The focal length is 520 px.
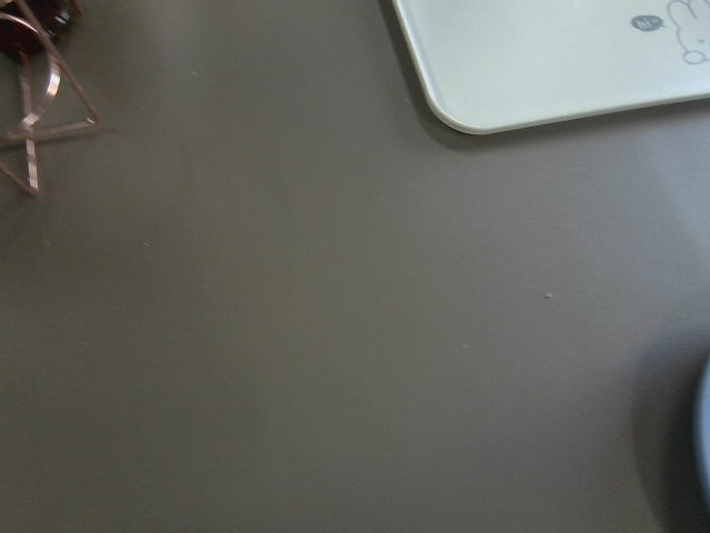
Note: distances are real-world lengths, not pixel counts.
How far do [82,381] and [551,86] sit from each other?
1.213ft

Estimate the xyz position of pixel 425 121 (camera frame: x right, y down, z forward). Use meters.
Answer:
(0.049, -0.105, 0.365)

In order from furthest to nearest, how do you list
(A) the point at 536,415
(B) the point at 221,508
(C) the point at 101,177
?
1. (C) the point at 101,177
2. (A) the point at 536,415
3. (B) the point at 221,508

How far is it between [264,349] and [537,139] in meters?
0.239

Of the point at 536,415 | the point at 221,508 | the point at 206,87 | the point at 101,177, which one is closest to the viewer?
the point at 221,508

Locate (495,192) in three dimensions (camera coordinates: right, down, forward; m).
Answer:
(0.095, -0.052, 0.350)

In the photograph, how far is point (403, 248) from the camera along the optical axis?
331 mm

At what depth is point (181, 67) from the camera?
364 mm

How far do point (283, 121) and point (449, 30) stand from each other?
15.0 centimetres

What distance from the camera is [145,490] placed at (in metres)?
0.273

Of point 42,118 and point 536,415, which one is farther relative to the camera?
point 42,118

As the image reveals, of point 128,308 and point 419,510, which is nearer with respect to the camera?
point 419,510

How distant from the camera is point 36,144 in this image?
1.097ft

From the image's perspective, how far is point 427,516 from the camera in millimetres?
279

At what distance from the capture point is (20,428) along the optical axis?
278 mm

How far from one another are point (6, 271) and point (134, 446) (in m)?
0.132

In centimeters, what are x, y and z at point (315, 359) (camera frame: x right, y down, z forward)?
(-2.3, 5.3, 30.3)

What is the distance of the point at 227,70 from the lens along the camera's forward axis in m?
0.366

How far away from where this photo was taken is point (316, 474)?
0.924 ft

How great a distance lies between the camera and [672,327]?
0.328 metres

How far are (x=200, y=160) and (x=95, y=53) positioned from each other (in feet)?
0.376

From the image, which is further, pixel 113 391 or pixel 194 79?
pixel 194 79

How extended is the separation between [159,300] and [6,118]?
0.549ft
